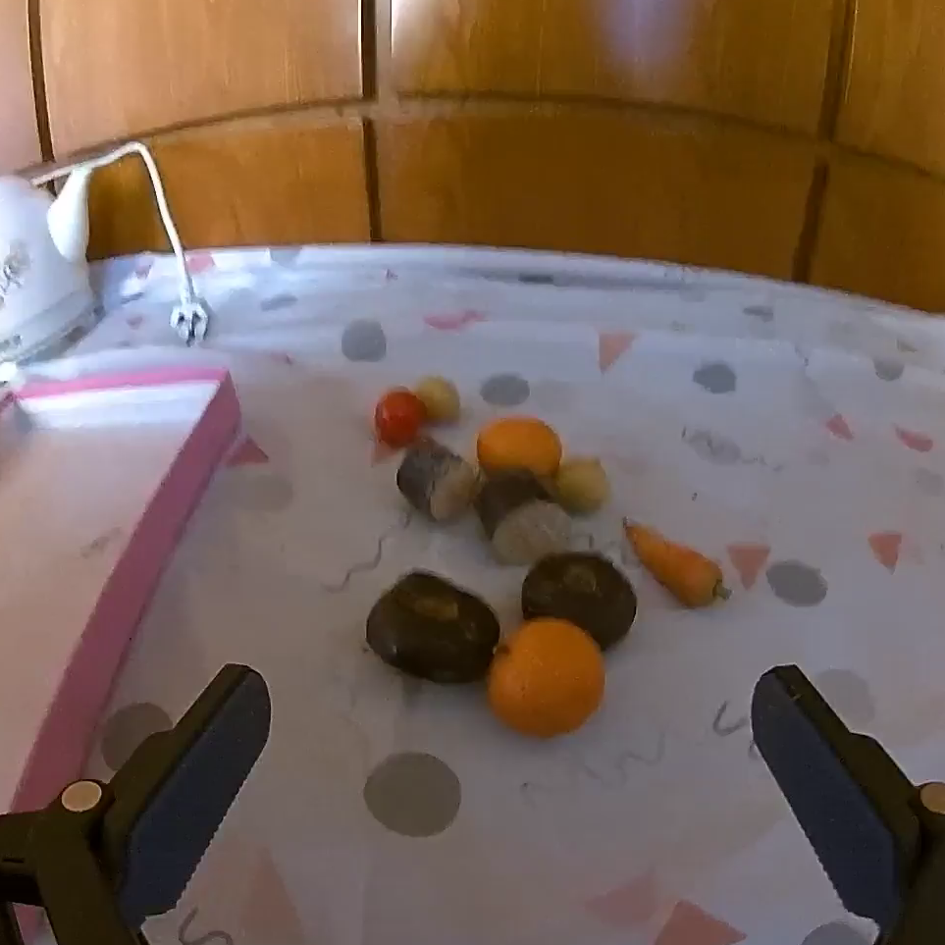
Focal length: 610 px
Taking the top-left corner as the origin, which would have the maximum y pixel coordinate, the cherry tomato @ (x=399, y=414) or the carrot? the carrot
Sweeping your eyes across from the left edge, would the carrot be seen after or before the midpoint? after
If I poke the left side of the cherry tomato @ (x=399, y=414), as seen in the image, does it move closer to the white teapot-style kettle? no
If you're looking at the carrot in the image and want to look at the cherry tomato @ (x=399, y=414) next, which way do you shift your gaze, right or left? left
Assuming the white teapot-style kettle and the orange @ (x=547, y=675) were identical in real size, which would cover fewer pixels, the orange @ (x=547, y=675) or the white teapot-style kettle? the white teapot-style kettle
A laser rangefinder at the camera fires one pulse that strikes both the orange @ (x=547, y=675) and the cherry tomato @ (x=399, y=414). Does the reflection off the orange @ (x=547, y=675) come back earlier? yes
